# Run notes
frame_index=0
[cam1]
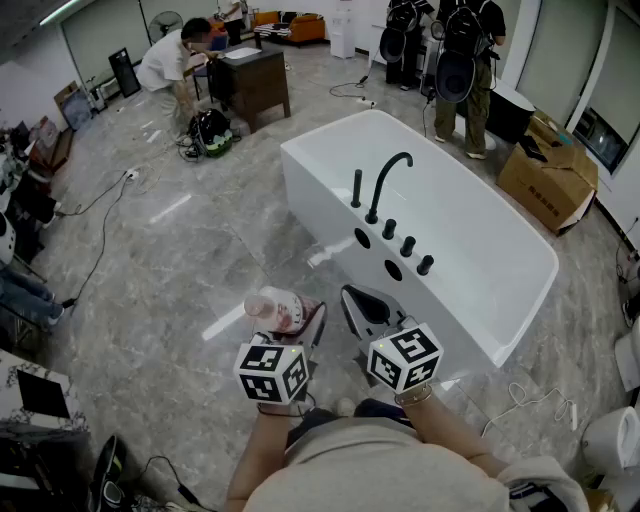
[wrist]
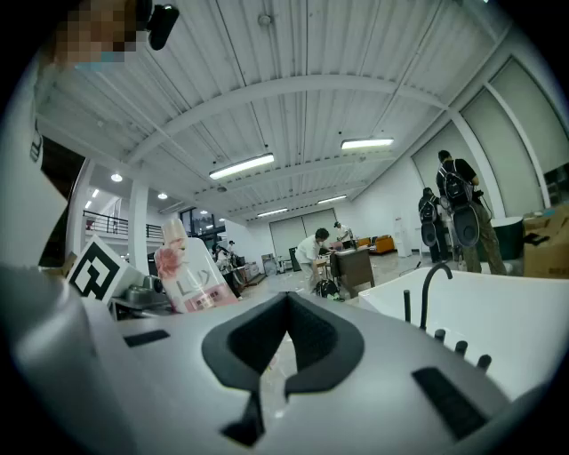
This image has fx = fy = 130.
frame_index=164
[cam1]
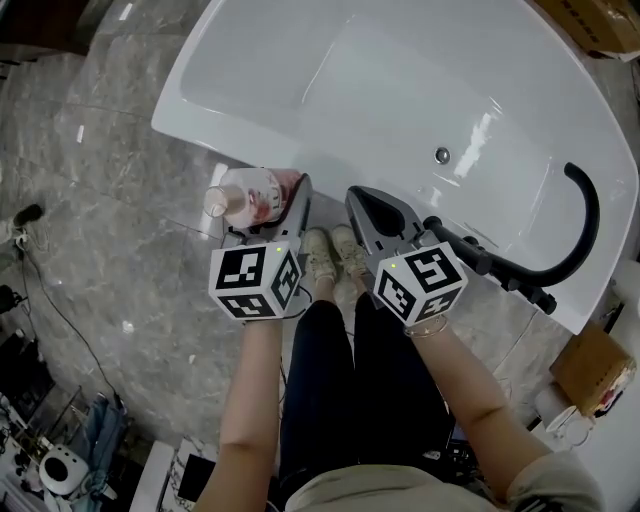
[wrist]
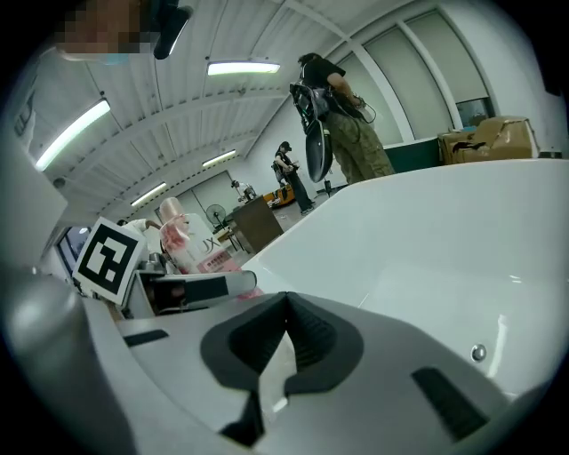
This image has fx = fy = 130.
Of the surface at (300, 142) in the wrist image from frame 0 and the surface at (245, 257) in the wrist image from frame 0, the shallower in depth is the surface at (300, 142) in the wrist image from frame 0.
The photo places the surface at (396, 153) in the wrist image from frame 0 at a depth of 285 cm.
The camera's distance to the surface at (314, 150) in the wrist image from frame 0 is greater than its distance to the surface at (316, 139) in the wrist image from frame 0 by 35 cm.
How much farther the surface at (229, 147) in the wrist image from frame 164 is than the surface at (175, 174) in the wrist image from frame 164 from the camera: 73 cm.
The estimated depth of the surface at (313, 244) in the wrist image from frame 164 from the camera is 54 cm.
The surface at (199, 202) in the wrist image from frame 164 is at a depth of 444 cm.
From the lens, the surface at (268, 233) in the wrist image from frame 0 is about 538 cm away.
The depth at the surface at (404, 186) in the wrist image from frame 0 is 310 cm.
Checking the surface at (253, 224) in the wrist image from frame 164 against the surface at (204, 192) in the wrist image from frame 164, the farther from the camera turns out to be the surface at (204, 192) in the wrist image from frame 164.
